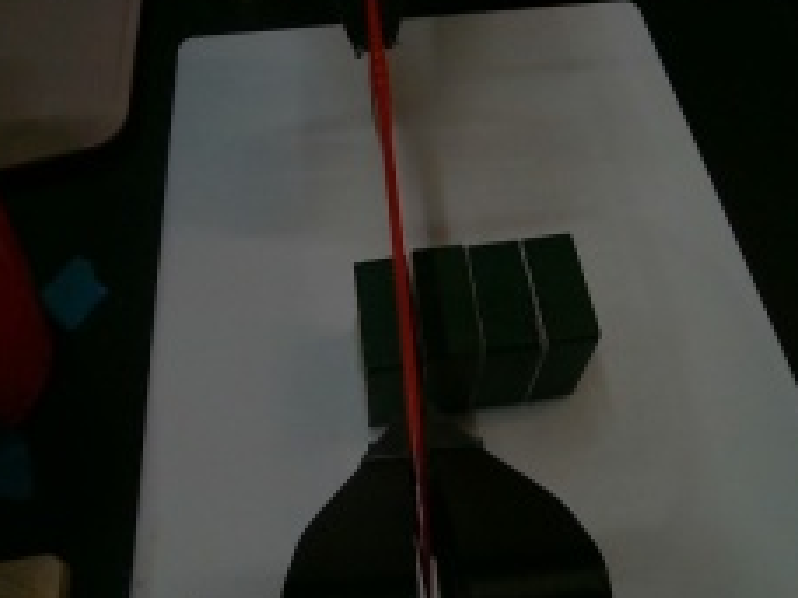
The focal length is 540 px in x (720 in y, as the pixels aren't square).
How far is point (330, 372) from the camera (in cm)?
22.7
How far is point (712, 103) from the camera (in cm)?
30.0
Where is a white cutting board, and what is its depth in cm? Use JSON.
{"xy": [687, 445], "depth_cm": 21.5}
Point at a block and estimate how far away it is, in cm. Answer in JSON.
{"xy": [512, 340], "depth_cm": 18.8}
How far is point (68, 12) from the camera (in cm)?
31.6
